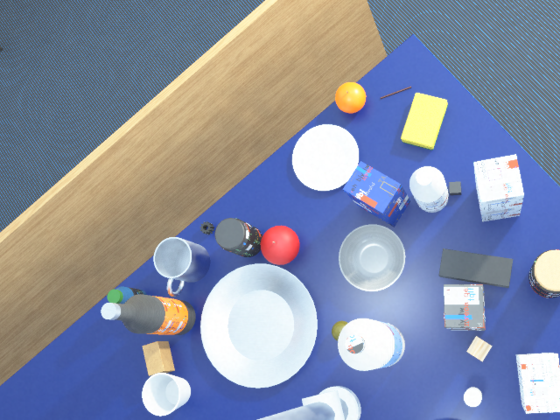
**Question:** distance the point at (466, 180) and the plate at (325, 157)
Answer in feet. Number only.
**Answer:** 1.0

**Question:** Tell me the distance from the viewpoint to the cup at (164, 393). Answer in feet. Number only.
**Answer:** 5.0

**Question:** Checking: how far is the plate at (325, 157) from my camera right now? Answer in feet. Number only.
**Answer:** 5.0

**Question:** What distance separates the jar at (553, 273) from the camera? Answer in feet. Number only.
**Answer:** 4.0

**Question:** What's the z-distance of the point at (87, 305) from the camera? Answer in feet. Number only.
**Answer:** 7.1

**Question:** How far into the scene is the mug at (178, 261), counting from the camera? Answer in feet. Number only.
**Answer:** 5.2

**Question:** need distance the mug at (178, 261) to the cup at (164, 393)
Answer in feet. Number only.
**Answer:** 0.9

